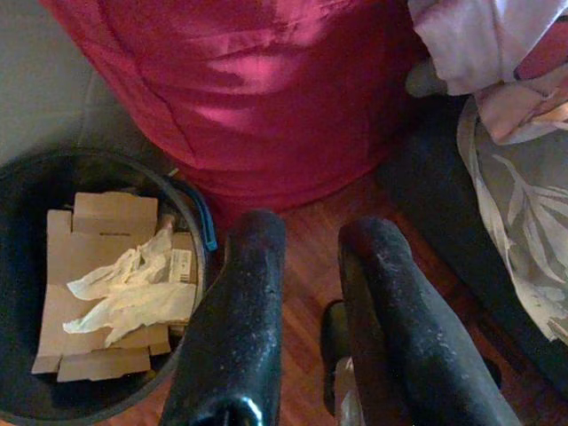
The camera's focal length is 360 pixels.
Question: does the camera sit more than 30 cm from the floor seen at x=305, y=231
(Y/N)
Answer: Y

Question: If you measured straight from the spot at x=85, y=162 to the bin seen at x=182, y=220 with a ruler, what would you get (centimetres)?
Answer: 13.4 cm

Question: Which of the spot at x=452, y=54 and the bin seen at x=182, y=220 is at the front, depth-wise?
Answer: The spot at x=452, y=54

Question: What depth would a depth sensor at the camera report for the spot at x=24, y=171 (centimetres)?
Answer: 40.1 cm

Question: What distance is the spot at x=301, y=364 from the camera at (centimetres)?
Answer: 61.5 cm

